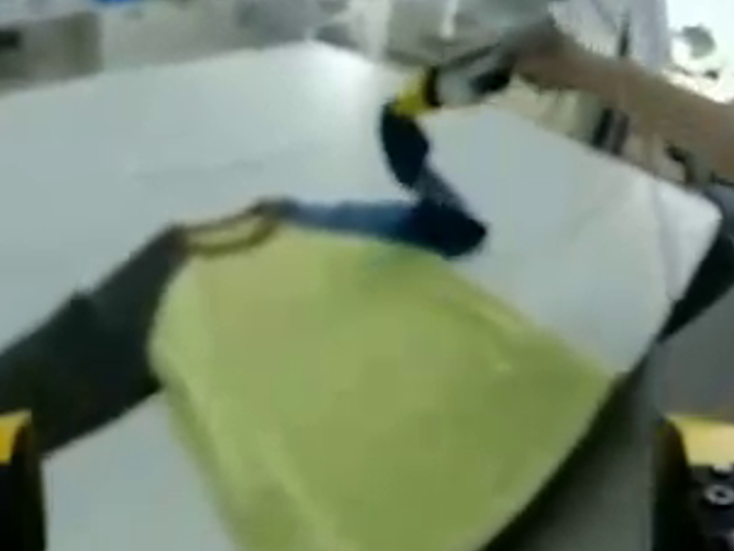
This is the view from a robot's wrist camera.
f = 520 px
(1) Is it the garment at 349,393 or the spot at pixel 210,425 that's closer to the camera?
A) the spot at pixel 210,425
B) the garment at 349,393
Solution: A
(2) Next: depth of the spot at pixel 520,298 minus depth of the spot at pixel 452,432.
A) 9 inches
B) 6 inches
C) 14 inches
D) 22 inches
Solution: B
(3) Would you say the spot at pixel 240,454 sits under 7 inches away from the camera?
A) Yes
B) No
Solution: B
